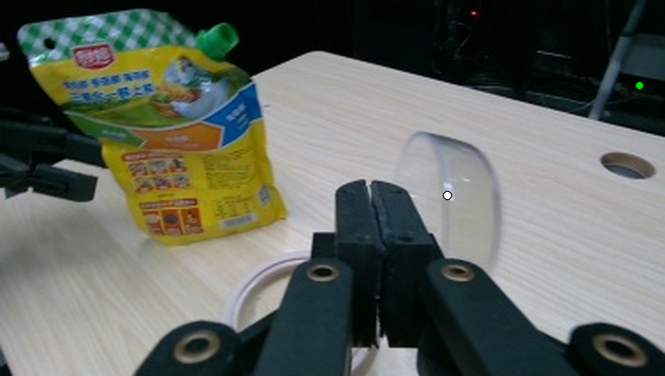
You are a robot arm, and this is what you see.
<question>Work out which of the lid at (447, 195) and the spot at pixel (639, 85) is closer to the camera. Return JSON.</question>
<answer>{"result": "lid at (447, 195)"}</answer>
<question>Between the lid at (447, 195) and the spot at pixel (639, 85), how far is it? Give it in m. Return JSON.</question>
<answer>{"result_m": 2.013}</answer>
